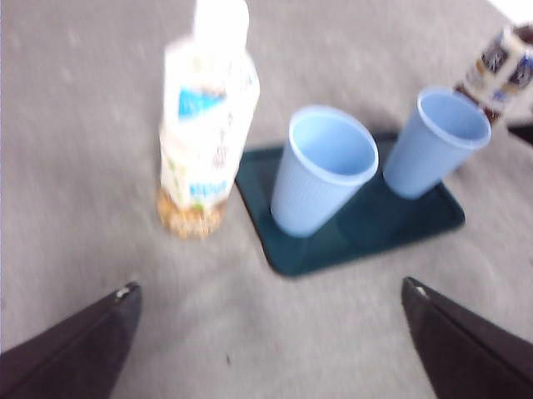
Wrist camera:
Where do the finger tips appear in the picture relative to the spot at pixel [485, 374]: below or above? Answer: Above
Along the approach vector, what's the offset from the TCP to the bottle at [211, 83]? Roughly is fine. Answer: Approx. 6 inches
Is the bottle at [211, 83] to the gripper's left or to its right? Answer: Left
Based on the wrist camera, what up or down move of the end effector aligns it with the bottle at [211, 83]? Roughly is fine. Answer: 2 inches up
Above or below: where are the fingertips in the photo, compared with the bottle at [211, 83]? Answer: Below
